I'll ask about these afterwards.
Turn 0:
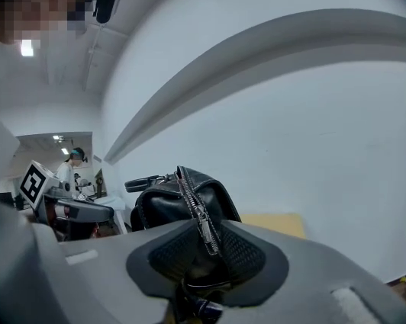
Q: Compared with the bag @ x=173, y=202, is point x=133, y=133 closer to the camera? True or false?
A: false
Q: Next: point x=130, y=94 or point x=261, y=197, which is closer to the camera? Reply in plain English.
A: Point x=261, y=197 is closer to the camera.
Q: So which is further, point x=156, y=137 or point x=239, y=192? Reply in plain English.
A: Point x=156, y=137 is farther.
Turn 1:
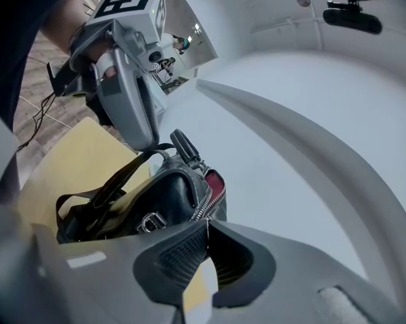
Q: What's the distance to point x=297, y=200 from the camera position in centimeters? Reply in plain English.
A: It's 38.6 cm away.
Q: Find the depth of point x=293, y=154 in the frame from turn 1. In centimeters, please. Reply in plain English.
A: Estimated at 50.5 cm.
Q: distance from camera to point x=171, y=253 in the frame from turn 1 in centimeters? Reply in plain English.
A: Close to 5.8 cm.
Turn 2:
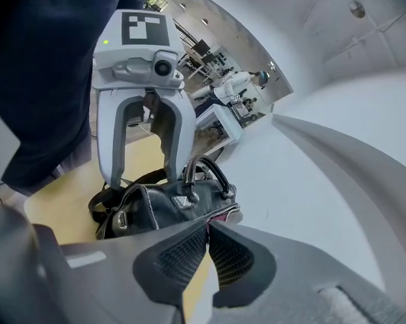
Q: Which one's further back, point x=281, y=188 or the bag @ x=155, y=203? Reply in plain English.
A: Point x=281, y=188, it's more distant.
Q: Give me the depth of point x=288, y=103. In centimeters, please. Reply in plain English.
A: Its depth is about 150.4 cm.
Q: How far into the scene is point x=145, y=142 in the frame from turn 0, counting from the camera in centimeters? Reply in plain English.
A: 100.0 cm from the camera.
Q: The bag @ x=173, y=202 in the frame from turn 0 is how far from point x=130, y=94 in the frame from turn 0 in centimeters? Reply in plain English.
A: roughly 109.8 cm
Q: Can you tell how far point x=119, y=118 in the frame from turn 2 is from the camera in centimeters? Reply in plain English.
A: The camera is 9.4 cm from point x=119, y=118 in the frame from turn 2.
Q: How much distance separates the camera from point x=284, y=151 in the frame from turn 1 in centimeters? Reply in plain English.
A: Point x=284, y=151 in the frame from turn 1 sits about 54.1 cm away.
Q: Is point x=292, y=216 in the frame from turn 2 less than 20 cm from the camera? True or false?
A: false
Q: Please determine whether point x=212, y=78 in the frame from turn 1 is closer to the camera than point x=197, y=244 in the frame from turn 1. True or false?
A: false
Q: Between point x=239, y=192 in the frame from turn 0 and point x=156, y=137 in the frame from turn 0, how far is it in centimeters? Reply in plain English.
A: The distance is about 75.6 cm.
